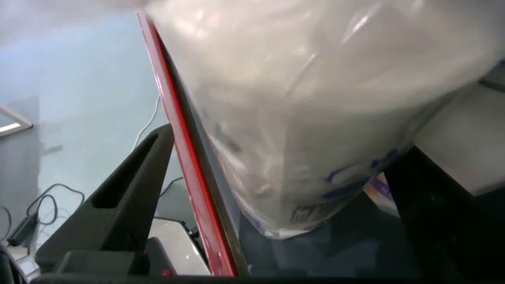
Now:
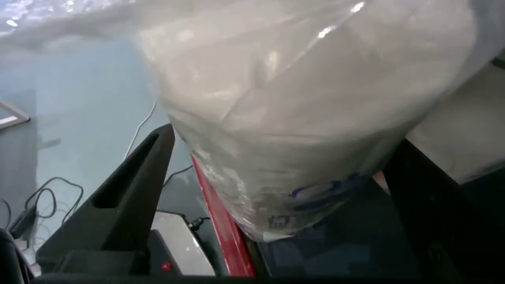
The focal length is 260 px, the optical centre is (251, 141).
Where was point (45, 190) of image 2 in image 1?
[46, 197]
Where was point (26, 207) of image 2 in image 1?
[27, 213]
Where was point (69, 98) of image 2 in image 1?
[71, 104]
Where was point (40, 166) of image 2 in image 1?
[42, 172]
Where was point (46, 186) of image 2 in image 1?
[48, 193]
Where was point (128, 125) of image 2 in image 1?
[129, 131]
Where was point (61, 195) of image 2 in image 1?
[62, 201]
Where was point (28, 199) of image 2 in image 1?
[30, 206]
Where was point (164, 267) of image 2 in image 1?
[163, 274]
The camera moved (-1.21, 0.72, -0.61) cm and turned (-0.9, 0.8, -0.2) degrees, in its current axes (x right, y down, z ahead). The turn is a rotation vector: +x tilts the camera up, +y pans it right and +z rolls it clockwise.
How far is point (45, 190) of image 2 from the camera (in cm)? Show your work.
Same point in image 1: (46, 197)
Lens distortion: small
Without the rotation = (46, 197) rotated by (0.9, -0.8, 0.2) degrees = (41, 193)
Parallax in x = 41 - 45 = -4 px, too small to triangulate
Depth by eye ~ 116.5 cm
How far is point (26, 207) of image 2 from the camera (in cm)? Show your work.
Same point in image 1: (27, 213)
Lens distortion: small
Without the rotation = (27, 213) rotated by (0.9, -0.8, 0.2) degrees = (21, 209)
Parallax in x = 21 - 26 = -5 px, too small to triangulate
Depth by eye ~ 114.8 cm
